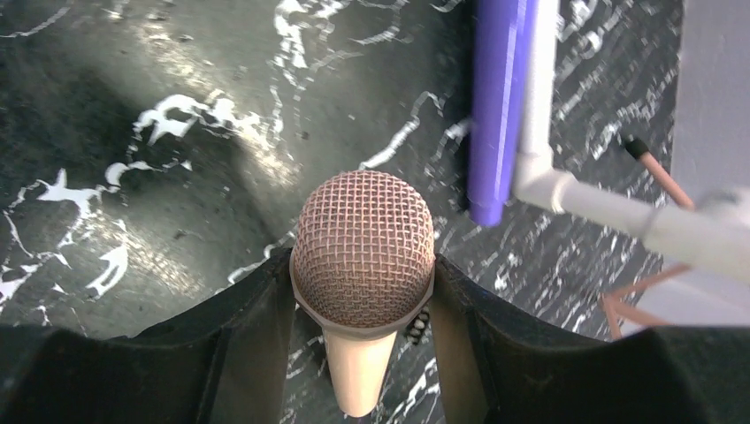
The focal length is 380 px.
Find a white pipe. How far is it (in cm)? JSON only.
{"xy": [699, 240], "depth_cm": 23.2}
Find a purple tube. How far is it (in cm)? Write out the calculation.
Position in the image: (493, 74)
Edges: (472, 108), (521, 114)
Apparent size = sqrt((521 - 472)^2 + (114 - 108)^2) = 49 px
Real size: about 3.3 cm
Depth = focal length * real size / apparent size = 380 * 3.3 / 49 = 25.6 cm
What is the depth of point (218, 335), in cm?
7.3
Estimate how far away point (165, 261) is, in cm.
18.7
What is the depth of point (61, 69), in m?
0.140
